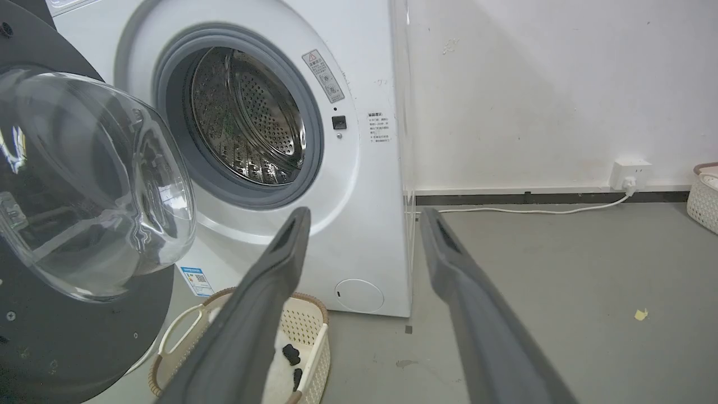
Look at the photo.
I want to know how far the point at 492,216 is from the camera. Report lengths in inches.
38.4 inches
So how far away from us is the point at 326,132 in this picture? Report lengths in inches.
18.5 inches
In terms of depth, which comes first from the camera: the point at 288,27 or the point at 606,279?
the point at 288,27
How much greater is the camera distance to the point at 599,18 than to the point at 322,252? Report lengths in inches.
4.5 inches
